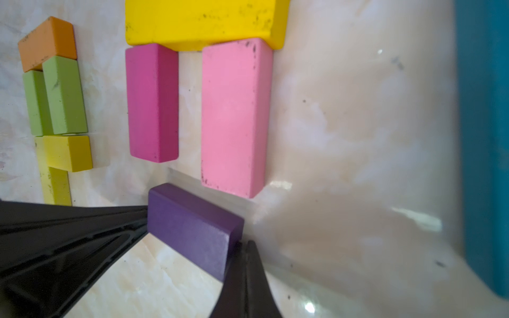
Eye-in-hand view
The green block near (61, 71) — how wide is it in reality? About 3.1 centimeters, judging by the image.
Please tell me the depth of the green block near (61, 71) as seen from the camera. 14.9 centimeters or so.
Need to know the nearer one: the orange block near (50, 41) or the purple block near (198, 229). Should be the purple block.
